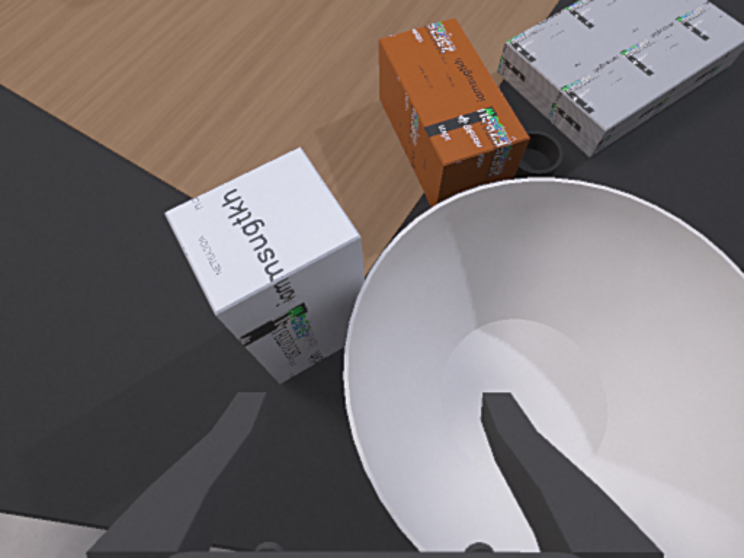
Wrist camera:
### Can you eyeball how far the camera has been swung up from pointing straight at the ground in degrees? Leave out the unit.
24

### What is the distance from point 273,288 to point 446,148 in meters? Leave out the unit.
0.135

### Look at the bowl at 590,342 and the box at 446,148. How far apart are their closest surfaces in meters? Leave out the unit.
0.033

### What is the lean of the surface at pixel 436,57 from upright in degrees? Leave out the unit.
90

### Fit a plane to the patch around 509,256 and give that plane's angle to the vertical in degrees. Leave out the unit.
38

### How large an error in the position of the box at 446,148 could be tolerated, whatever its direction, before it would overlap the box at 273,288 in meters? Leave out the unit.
0.071

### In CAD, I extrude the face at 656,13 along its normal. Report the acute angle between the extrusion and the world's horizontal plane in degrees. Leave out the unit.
90

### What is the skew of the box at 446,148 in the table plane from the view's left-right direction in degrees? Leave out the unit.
70

